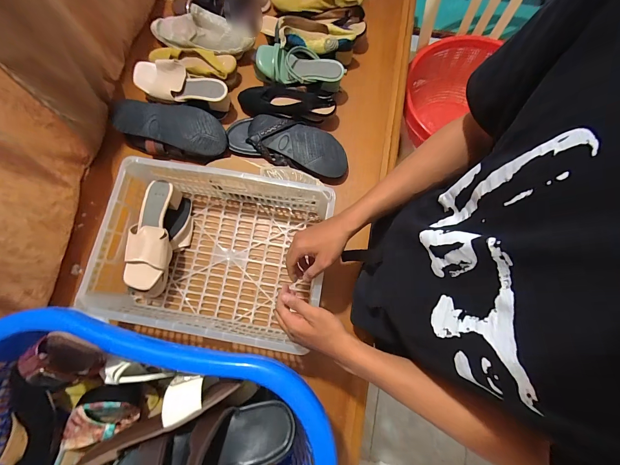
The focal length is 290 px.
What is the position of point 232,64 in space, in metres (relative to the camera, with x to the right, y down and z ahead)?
(-0.195, -0.426, 0.723)

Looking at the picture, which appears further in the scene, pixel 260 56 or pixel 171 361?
pixel 260 56

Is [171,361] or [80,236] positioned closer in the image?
[171,361]

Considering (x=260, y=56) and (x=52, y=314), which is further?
(x=260, y=56)

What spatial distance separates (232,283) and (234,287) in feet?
0.035

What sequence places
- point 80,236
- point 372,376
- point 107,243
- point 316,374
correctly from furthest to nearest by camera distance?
point 80,236 → point 316,374 → point 107,243 → point 372,376

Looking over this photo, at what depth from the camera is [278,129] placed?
698 millimetres

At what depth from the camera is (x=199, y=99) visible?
26.81 inches

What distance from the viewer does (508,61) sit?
11.19 inches

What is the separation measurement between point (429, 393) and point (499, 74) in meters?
0.376

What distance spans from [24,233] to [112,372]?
1.042 ft

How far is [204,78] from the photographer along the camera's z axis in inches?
27.51

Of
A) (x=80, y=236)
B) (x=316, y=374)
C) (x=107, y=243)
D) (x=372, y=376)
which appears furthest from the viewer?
(x=80, y=236)

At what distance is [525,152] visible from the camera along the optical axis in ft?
0.732

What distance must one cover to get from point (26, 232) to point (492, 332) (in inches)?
29.15

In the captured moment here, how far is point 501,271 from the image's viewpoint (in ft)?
0.773

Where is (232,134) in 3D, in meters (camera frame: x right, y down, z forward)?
(-0.199, -0.250, 0.730)

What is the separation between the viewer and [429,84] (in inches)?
42.73

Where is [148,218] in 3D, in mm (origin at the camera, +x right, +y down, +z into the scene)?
(-351, -30, 621)

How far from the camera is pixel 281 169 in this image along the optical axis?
26.58 inches

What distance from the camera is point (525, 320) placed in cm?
20.9

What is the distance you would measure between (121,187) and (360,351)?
21.71 inches

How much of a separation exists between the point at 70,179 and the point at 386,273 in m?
0.707
